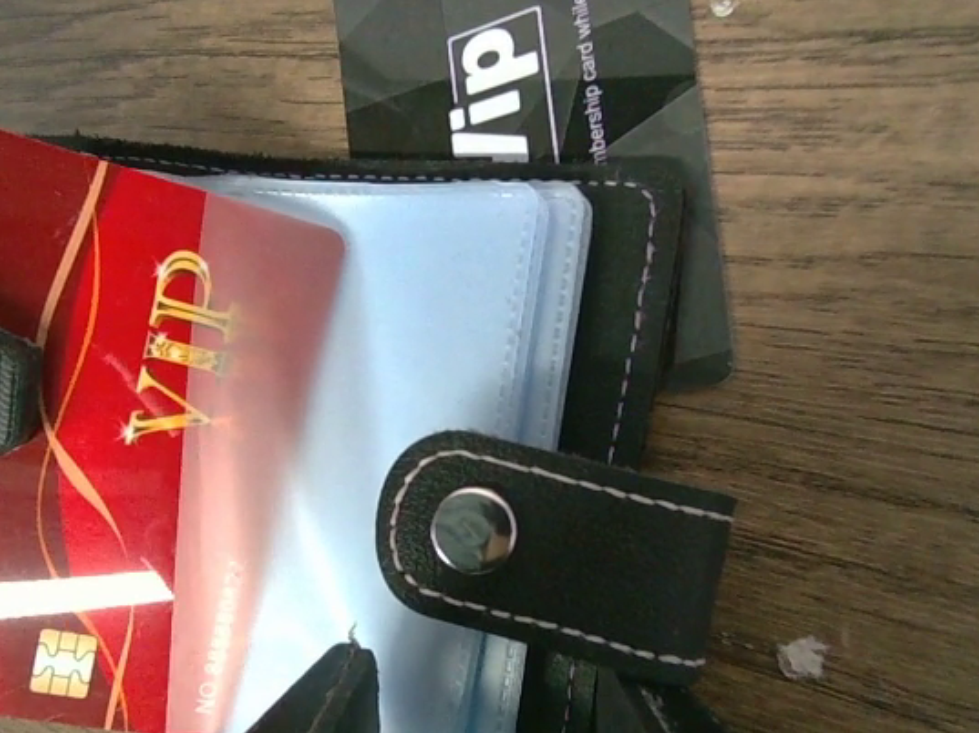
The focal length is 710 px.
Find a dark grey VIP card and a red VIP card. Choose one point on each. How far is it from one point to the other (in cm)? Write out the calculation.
Dark grey VIP card: at (496, 75), depth ≈ 10.4 cm
Red VIP card: at (175, 303), depth ≈ 10.1 cm
Gap across the image ≈ 5.7 cm
Depth gap = 10.4 - 10.1 = 0.3 cm
Total distance = √(gap across the image² + depth gap²) = √(5.7² + 0.3²) = 5.7 cm
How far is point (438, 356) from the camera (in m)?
0.10
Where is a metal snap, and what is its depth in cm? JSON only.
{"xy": [474, 529], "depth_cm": 7.9}
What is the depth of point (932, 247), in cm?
8.3
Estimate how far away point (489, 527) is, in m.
0.08
